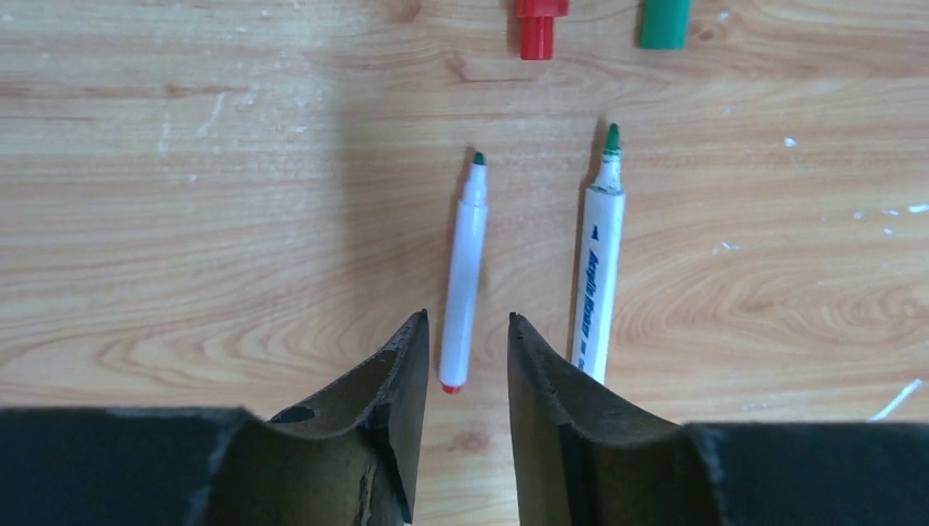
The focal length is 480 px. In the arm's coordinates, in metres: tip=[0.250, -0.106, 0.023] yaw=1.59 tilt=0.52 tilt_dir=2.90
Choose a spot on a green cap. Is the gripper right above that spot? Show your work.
Green cap: pixel (656, 32)
Where the gripper would land: (463, 305)
Error right in the image ≈ 0.053 m
Error up in the image ≈ 0.084 m
Image right, in the arm's axes = (cos(yaw), sin(yaw)) = (cos(1.59), sin(1.59)) = (-0.019, 1.000)
Image up, in the arm's axes = (-sin(yaw), cos(yaw)) = (-1.000, -0.019)
Move = error right × image right + error up × image up = 0.053 × (-0.019, 1.000) + 0.084 × (-1.000, -0.019) = (-0.085, 0.051) m
Target = tip + move = (0.250, -0.106) + (-0.085, 0.051) = (0.165, -0.055) m
Distance to move = √((-0.085)² + 0.051²) = 0.099 m
Lined up (within 0.02 m)? 0.099 ≥ 0.02, so no
